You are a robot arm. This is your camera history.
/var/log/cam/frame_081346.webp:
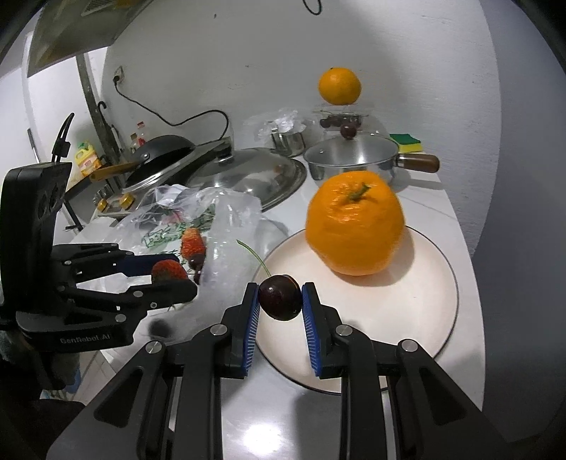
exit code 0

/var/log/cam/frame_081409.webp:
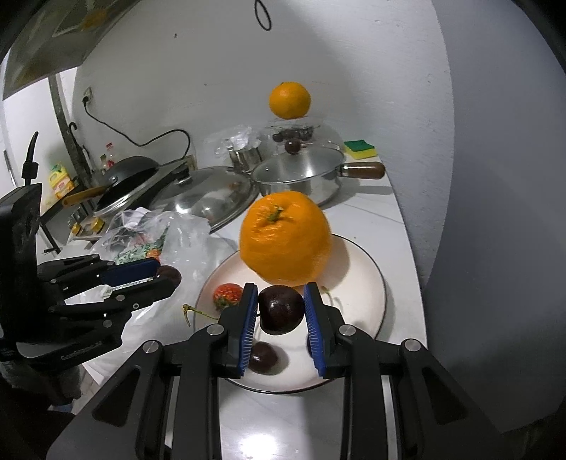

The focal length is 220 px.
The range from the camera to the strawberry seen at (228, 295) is 20.4 cm.
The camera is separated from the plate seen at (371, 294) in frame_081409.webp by 18.1 cm.
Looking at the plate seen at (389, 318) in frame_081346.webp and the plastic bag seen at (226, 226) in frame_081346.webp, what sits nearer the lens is the plate.
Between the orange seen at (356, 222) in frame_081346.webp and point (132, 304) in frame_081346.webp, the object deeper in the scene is the orange seen at (356, 222) in frame_081346.webp.
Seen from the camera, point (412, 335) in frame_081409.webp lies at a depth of 15.6 cm.
